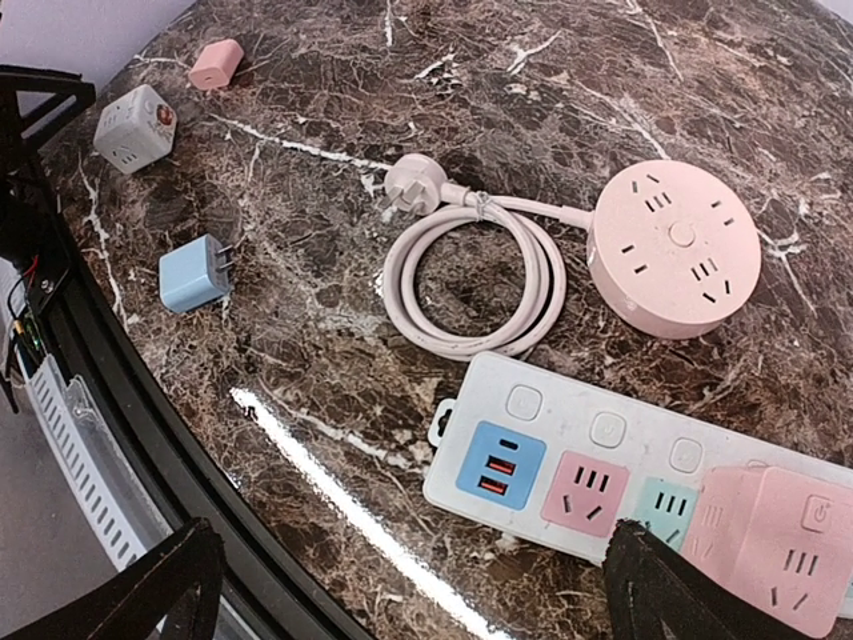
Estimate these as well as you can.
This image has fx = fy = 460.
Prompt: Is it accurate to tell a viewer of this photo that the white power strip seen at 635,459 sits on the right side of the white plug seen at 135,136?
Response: yes

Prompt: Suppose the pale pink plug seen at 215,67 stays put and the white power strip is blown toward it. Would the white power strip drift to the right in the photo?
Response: no

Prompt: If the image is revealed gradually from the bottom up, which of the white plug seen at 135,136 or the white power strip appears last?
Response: the white plug

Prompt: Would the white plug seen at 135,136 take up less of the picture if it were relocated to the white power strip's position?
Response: no

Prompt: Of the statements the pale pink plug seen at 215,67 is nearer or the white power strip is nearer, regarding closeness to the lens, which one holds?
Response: the white power strip is nearer

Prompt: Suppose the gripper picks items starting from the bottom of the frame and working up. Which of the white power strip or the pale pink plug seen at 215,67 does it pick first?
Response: the white power strip

